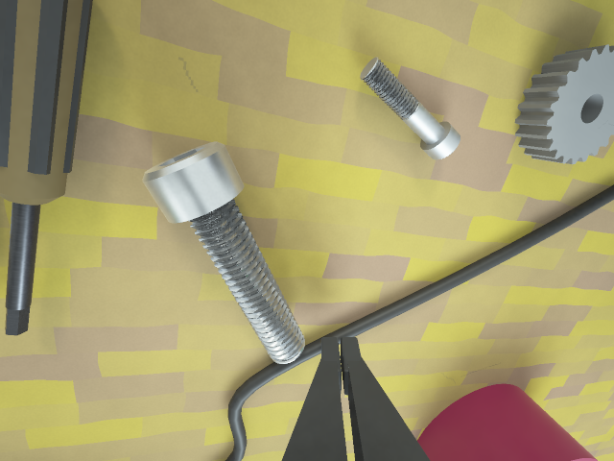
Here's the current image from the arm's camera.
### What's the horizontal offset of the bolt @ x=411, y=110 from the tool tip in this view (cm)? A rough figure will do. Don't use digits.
Right by two centimetres

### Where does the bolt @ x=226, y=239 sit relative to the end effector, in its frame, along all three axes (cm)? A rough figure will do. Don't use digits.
Left by four centimetres; up by six centimetres; back by two centimetres

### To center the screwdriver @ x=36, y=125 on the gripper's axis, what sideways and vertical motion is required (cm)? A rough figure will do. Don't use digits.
Left by eight centimetres; up by nine centimetres

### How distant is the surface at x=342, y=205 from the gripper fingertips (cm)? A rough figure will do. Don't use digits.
Six centimetres

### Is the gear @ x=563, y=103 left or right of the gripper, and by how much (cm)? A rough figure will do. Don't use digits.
Right by eight centimetres

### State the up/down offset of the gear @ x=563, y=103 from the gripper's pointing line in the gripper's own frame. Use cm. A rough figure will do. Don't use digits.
Up by ten centimetres

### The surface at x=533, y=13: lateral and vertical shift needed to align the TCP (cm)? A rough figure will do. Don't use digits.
Right by seven centimetres; up by thirteen centimetres

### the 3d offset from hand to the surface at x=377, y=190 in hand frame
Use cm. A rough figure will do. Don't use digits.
Right by one centimetre; up by seven centimetres; forward by one centimetre

